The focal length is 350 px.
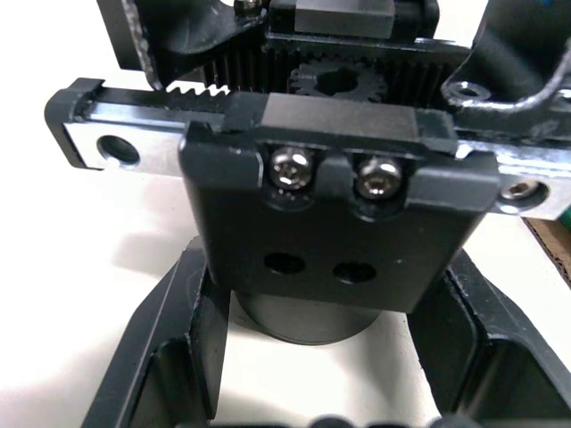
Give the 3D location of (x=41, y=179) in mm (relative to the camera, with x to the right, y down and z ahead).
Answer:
(-87, -12, 125)

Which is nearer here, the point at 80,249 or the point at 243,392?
the point at 243,392

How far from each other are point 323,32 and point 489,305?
0.058m

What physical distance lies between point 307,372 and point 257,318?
19 mm

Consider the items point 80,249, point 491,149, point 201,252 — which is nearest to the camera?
point 491,149

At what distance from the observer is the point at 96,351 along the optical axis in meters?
0.088

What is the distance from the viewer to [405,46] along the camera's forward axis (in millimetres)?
64

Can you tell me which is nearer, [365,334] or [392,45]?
[392,45]

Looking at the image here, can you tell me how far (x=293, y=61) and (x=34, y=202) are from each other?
104 mm

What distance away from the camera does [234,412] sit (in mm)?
80

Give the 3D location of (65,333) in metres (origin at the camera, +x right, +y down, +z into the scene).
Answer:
(-0.057, 0.032, 0.090)

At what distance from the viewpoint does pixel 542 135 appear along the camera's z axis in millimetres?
53

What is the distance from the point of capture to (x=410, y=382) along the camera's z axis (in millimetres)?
85

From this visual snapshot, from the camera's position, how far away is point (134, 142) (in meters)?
0.053

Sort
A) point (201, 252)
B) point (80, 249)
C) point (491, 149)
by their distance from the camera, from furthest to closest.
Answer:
point (80, 249), point (201, 252), point (491, 149)

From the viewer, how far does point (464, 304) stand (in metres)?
0.062

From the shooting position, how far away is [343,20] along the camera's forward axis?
0.064m

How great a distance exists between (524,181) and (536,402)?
3.4 cm

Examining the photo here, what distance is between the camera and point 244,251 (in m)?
0.053

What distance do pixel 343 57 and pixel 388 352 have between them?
7.0 centimetres

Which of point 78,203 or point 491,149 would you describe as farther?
point 78,203

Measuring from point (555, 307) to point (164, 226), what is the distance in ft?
0.387

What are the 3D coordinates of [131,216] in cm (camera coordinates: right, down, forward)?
(-5.0, 0.1, 11.4)
